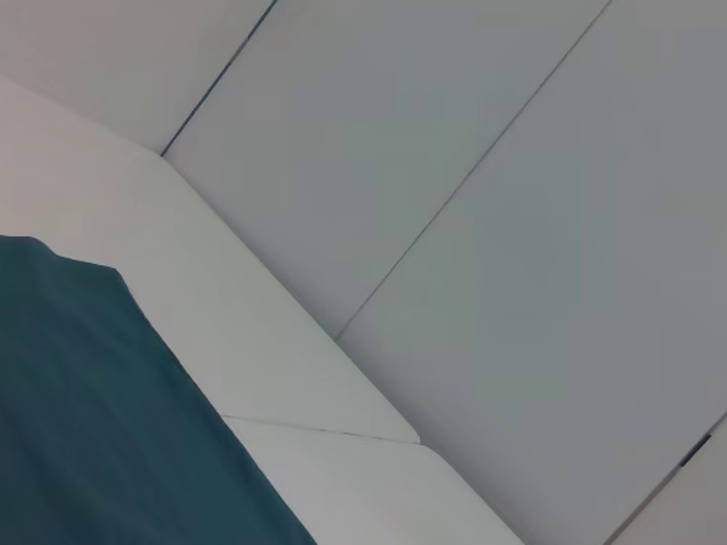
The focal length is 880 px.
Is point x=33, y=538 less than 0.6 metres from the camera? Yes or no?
yes
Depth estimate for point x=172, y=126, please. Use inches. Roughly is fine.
It's 48 inches away.
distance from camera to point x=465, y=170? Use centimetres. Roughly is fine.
102 centimetres or so.
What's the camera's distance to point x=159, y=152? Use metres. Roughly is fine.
That's 1.23 metres.
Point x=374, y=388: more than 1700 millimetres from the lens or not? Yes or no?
no
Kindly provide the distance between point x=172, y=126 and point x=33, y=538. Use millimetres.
Straight line: 894 millimetres.
